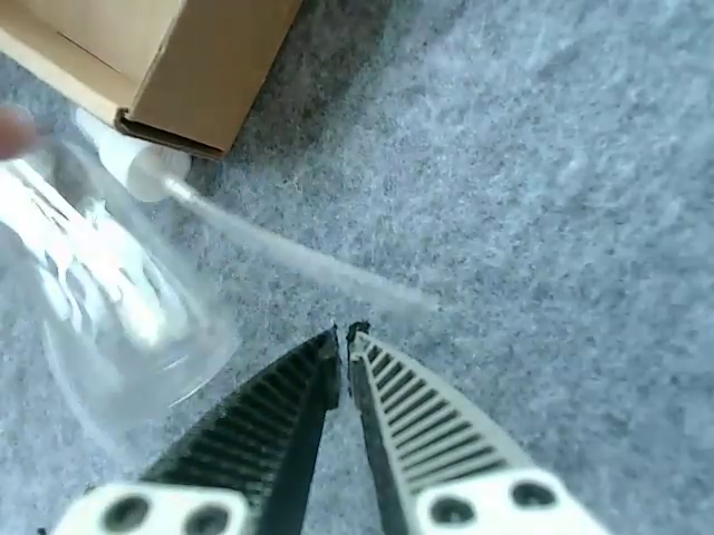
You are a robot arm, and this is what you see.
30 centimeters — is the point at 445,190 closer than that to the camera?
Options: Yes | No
Yes
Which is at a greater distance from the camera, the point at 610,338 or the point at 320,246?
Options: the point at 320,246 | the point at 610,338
the point at 320,246
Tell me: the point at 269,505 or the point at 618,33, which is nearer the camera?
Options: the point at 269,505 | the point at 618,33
the point at 269,505
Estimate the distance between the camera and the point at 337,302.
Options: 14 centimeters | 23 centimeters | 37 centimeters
14 centimeters
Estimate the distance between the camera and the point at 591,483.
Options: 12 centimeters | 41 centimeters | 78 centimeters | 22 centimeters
12 centimeters
